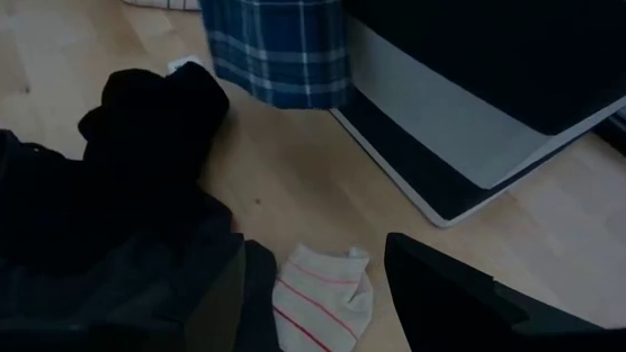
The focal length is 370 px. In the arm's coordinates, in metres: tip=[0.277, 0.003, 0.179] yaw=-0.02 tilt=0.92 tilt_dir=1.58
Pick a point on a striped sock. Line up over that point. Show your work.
Striped sock: pixel (322, 308)
Spot straight below the gripper: (302, 344)
Gap right in the picture ~ 0.016 m
Gap up in the picture ~ 0.024 m
Picture right, in the arm's axes = (cos(yaw), sin(yaw)) = (cos(-0.02), sin(-0.02)) = (1.000, -0.020)
Picture up, in the arm's axes = (-sin(yaw), cos(yaw)) = (0.020, 1.000)
Move = gap right * picture right + gap up * picture up = 0.016 * (1.000, -0.020) + 0.024 * (0.020, 1.000) = (0.016, 0.024) m
New position = tip + move = (0.277, 0.003) + (0.016, 0.024) = (0.293, 0.027) m
Length of the move = sqrt(0.016**2 + 0.024**2) = 0.029 m
Lined up before moving (within 0.02 m)? 0.029 >= 0.02, so no
